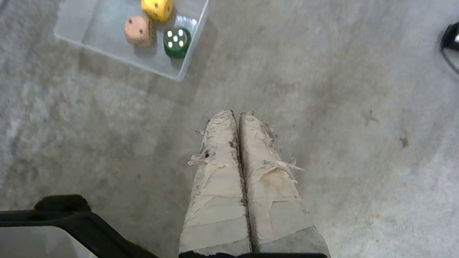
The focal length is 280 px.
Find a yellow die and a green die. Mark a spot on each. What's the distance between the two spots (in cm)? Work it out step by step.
Yellow die: pixel (156, 1), depth ≈ 54.1 cm
Green die: pixel (175, 35), depth ≈ 53.6 cm
Gap in the image plane ≈ 8.0 cm
Depth gap = 54.1 - 53.6 = 0.5 cm
Straight-line distance = sqrt(gap in the image plane^2 + depth gap^2) = sqrt(8.0^2 + 0.5^2) = 8.0 cm
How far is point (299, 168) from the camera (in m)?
0.566
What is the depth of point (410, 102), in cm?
55.9
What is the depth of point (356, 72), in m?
0.566
